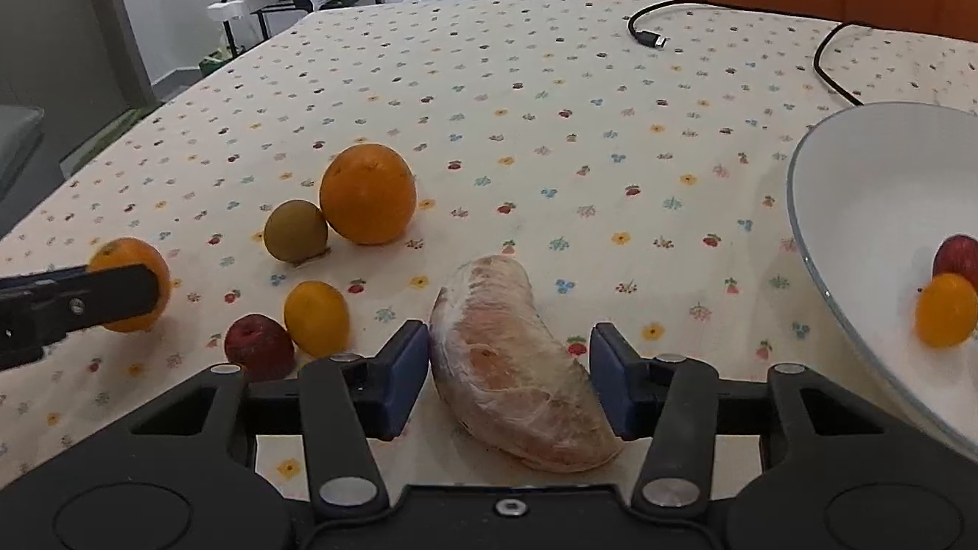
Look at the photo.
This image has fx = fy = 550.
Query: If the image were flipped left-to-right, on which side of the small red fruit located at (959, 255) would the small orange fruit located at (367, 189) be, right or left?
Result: right
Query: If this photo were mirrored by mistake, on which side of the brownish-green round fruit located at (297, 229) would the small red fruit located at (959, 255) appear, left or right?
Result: left
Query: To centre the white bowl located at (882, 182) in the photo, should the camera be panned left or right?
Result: right
